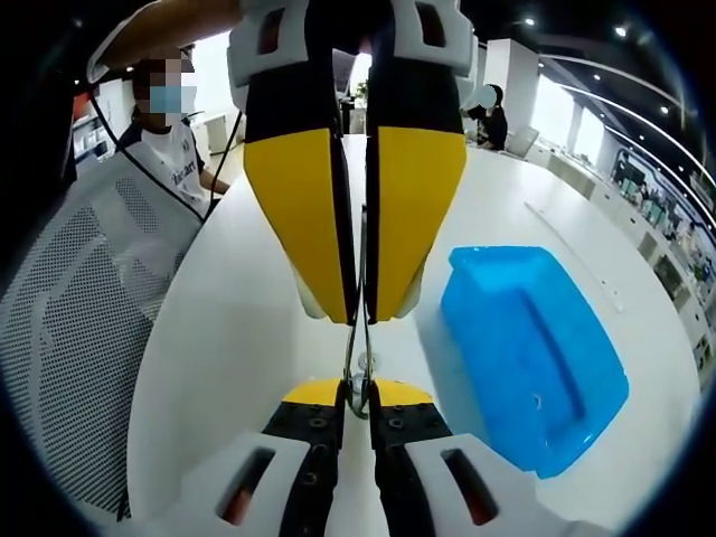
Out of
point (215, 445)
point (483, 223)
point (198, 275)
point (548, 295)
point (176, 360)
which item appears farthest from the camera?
point (483, 223)

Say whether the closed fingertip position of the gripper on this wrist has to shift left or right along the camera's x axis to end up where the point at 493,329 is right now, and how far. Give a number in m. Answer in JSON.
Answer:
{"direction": "right", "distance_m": 0.074}

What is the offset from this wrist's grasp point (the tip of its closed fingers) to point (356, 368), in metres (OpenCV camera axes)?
(-0.007, 0.002, 0.025)

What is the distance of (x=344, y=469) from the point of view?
0.10m

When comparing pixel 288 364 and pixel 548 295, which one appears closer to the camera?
pixel 288 364

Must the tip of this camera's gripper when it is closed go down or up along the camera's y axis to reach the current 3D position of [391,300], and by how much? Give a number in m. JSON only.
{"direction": "up", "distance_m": 0.055}

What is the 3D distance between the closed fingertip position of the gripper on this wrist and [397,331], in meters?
0.06

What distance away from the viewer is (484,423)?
0.12 meters

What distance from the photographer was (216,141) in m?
3.01

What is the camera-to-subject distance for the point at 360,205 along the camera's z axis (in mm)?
310

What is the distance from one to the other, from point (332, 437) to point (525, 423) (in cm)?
10.1

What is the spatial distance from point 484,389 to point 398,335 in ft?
0.25

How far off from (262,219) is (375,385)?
0.25 meters

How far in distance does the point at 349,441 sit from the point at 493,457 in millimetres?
95

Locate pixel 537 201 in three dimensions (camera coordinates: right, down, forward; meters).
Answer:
(0.400, -0.163, 0.406)

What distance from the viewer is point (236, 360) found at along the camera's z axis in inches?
5.73

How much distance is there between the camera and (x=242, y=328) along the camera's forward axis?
0.17m

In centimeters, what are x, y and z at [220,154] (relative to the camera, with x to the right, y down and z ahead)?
(-236.9, -203.3, 315.4)

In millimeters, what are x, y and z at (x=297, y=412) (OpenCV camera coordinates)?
(-23, 49, 72)

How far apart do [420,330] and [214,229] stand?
269 millimetres

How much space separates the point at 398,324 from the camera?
0.584 ft

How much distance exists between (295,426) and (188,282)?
20.5cm

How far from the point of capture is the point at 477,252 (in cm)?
16.5

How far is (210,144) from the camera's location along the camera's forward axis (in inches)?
117.91

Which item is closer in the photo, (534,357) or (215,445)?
(215,445)

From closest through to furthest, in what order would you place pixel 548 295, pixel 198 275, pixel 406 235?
1. pixel 406 235
2. pixel 548 295
3. pixel 198 275

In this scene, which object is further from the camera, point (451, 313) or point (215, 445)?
point (451, 313)
